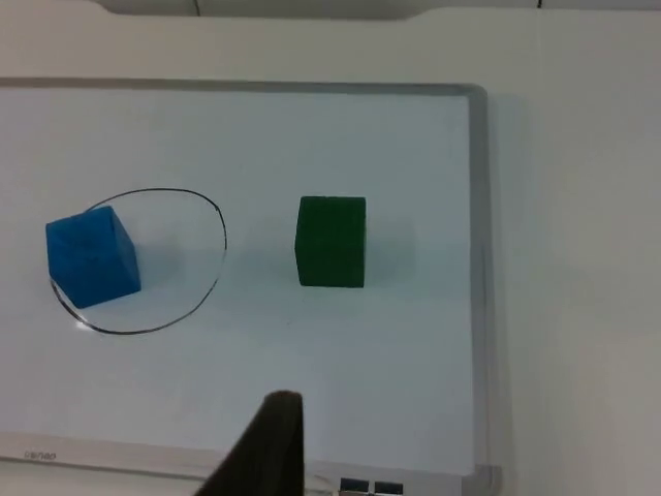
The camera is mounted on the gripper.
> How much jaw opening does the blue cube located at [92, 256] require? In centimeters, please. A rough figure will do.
6 cm
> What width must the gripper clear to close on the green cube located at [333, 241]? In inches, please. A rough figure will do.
2 in
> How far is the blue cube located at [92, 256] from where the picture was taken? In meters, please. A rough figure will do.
0.44 m
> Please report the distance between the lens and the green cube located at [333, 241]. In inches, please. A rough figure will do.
17 in
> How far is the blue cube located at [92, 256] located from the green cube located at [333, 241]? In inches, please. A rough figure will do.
7 in
